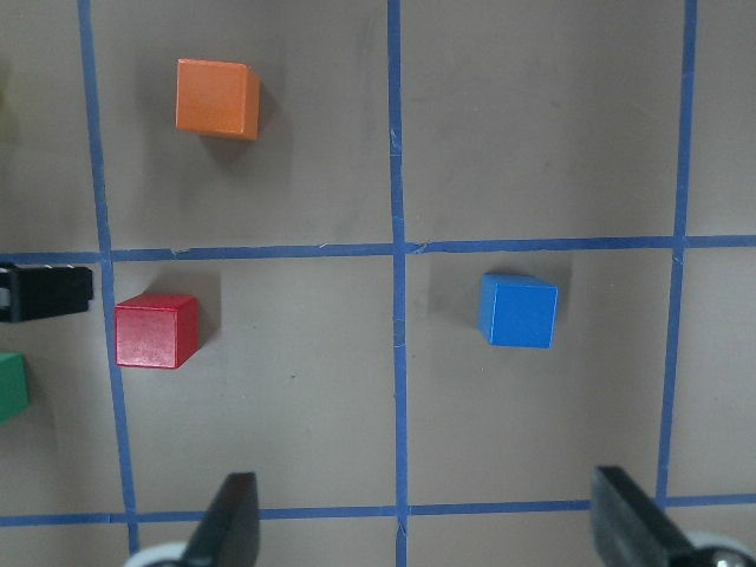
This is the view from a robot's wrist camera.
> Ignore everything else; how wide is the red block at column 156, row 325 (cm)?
Probably around 6.4 centimetres.
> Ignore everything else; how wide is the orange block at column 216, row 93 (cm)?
Probably around 5.8 centimetres.
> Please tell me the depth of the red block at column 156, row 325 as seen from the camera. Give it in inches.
About 16.4 inches from the camera.
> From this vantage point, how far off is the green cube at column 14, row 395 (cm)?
45.8 centimetres.
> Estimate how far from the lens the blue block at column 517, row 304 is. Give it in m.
Estimated at 0.422 metres.
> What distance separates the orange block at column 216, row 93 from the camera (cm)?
Maybe 39.1 centimetres.
